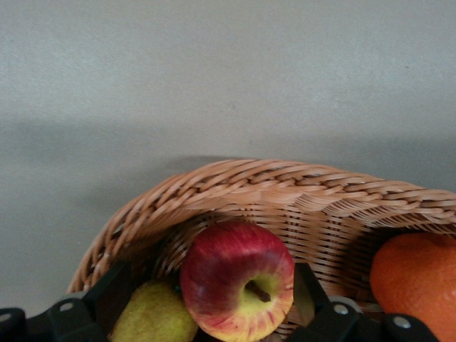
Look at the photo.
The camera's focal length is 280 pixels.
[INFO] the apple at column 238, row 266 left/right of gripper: Right.
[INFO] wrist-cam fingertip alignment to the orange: Right by 12.8 centimeters, then up by 0.2 centimeters.
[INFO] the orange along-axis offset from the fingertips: 1.2 centimeters.
